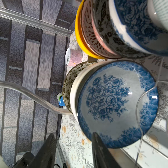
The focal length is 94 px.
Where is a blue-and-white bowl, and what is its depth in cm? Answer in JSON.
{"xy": [117, 104], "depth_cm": 17.6}
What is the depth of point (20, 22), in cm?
57.5
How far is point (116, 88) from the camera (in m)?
0.173
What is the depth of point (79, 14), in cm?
16.5
